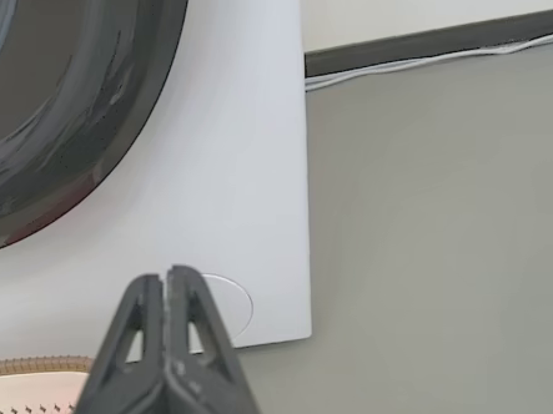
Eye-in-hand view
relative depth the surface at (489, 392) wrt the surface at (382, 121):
-304 mm.
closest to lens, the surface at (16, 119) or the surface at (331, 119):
The surface at (16, 119).
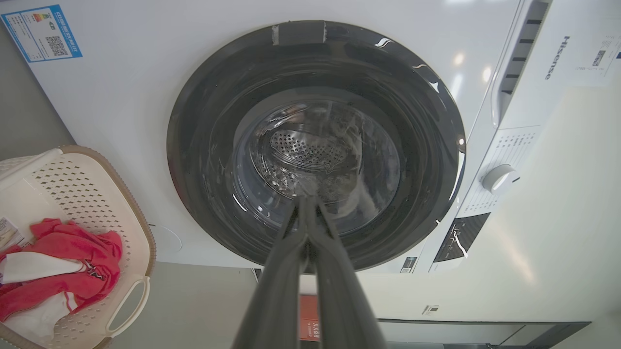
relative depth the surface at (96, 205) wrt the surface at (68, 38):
97 mm.
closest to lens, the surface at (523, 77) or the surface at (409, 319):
The surface at (523, 77).
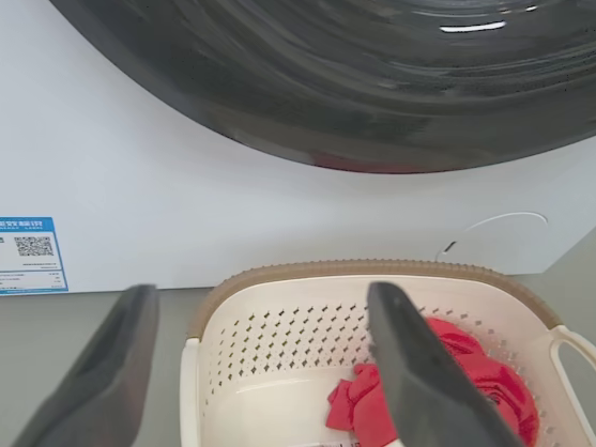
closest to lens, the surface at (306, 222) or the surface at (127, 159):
The surface at (127, 159).
